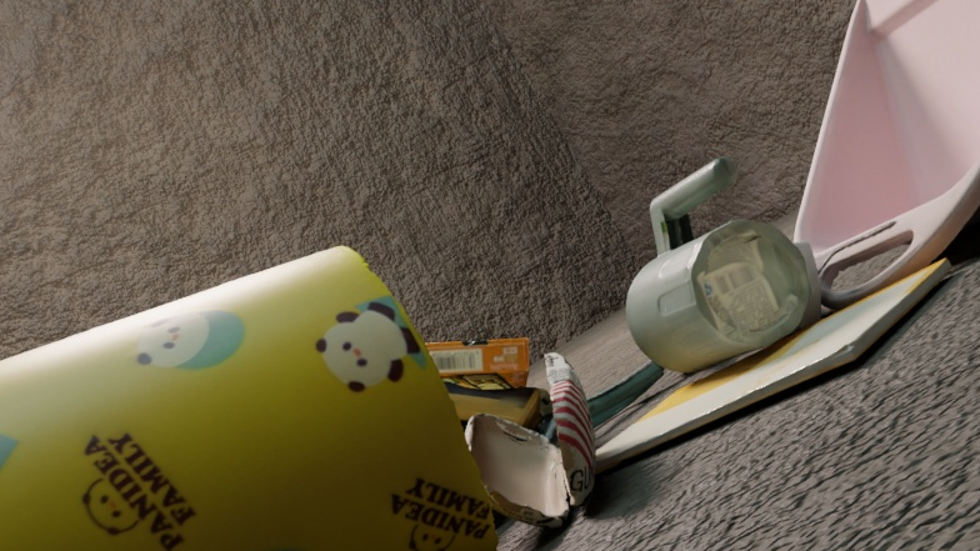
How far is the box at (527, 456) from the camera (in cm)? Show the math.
Edge pixels: (548, 353), (548, 528)
Real size ≈ 9.7 cm
Apparent size = 528 - 353 = 175 px
Focal length ≈ 1150 px
Distance from the camera = focal length × real size / apparent size = 1150 × 9.7 / 175 = 63.7 cm
